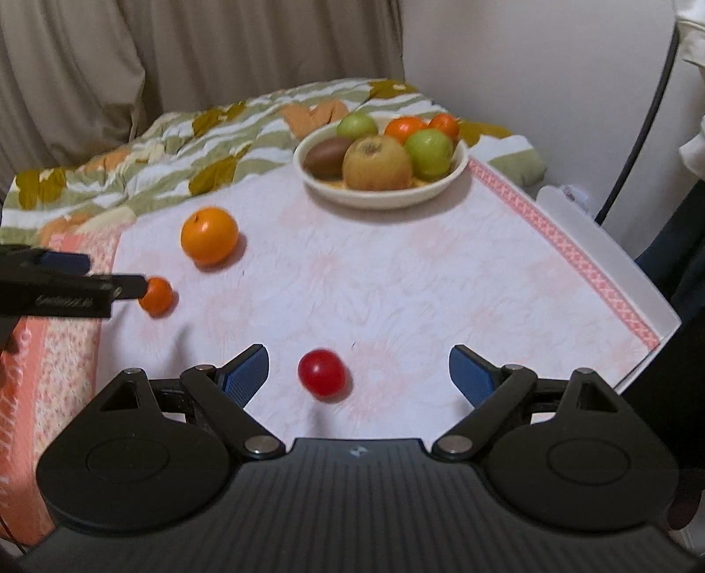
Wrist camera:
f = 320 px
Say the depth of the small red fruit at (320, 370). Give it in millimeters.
201 millimeters, roughly.
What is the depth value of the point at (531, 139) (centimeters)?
81.0 centimeters from the camera.
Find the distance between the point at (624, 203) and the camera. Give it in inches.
Its depth is about 22.1 inches.
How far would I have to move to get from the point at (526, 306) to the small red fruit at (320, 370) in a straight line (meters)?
Approximately 0.169 meters.
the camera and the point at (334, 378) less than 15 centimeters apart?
no
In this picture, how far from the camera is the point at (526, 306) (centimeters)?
Looks like 24.2 centimeters.
